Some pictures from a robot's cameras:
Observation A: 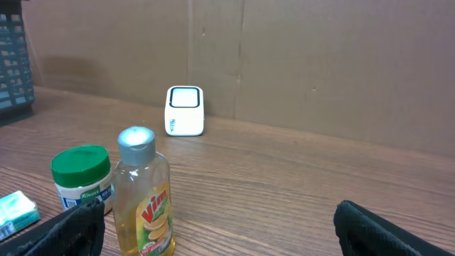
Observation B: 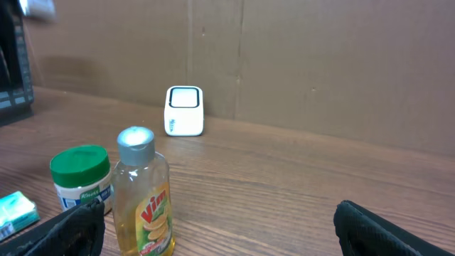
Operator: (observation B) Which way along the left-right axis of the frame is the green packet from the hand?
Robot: left
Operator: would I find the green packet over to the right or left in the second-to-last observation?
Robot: left
